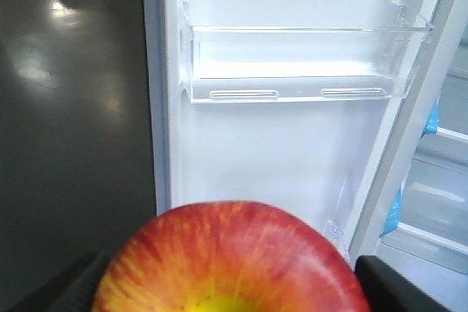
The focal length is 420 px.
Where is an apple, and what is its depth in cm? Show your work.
Pixel: (231, 304)
Endpoints: (95, 299), (365, 299)
Size in pixels = 365 − 95 = 270 px
Actual size ≈ 5.9 cm
Distance = focal length × actual size ÷ size in pixels = 420 × 5.9 ÷ 270 = 9.2 cm
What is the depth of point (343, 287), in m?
0.093
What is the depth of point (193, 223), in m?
0.098
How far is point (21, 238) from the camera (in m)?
1.546
